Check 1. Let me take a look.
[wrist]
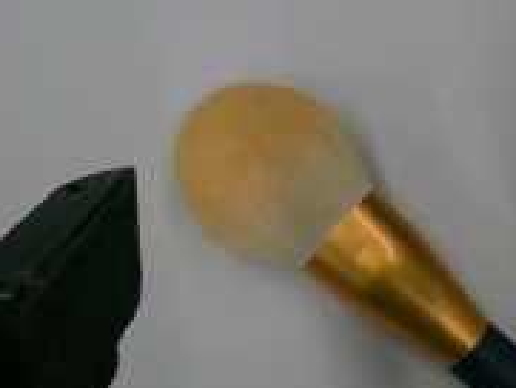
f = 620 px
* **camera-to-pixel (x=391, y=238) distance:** 164 mm
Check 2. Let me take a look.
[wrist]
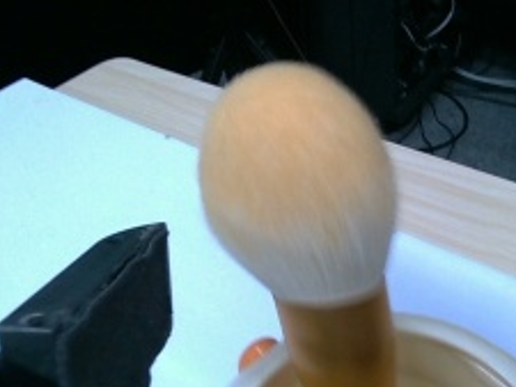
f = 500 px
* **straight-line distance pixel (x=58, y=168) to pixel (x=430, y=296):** 287 mm
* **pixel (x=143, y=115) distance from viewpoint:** 461 mm
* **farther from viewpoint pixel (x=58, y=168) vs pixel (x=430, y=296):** pixel (x=58, y=168)
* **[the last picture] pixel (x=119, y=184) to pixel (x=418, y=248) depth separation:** 94 mm
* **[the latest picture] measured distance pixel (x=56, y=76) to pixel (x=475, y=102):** 1149 mm
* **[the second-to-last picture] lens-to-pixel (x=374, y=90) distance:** 193 mm
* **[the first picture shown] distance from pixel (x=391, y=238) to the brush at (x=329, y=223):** 17 mm
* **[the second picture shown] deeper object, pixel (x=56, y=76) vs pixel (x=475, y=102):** pixel (x=475, y=102)
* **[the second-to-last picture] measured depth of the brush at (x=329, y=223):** 165 mm
